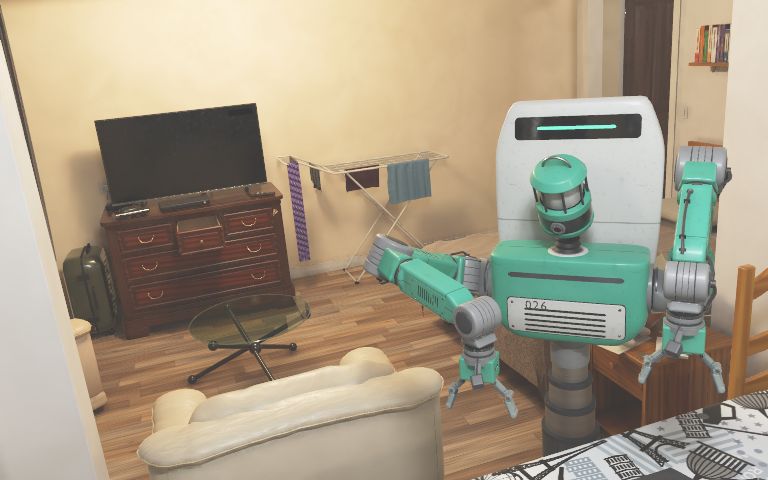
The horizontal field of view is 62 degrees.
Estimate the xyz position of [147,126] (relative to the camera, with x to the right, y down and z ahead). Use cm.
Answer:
(-154.0, -73.9, 418.4)

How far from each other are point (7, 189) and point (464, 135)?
414.1cm

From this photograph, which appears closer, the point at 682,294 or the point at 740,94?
the point at 682,294

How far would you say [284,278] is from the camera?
14.819ft

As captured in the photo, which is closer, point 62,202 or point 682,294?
point 682,294

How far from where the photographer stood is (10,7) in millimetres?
4070

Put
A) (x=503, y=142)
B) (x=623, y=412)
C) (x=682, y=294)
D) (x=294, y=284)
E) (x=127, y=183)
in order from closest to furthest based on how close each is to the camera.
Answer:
1. (x=682, y=294)
2. (x=503, y=142)
3. (x=623, y=412)
4. (x=127, y=183)
5. (x=294, y=284)

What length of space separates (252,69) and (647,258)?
3.677 metres

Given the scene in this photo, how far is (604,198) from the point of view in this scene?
1.731 metres

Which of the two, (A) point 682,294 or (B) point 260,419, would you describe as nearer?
(A) point 682,294

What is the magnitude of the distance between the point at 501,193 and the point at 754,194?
45.42 inches

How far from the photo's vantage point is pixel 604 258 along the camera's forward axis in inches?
63.08

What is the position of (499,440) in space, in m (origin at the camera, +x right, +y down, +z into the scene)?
(0.516, 0.896, 2.872)

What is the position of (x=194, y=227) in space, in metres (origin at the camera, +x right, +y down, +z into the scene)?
(-1.290, -0.085, 4.373)

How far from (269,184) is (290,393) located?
9.925 feet

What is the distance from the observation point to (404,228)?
4.924 m

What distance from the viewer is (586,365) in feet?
5.828

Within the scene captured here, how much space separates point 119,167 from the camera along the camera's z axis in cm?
419.2

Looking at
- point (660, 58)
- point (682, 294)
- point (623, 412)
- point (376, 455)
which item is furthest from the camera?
point (660, 58)

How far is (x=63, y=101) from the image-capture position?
14.106ft

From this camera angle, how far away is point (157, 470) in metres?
1.776

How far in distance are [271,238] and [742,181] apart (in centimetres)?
292.1

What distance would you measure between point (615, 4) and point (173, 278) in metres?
4.226
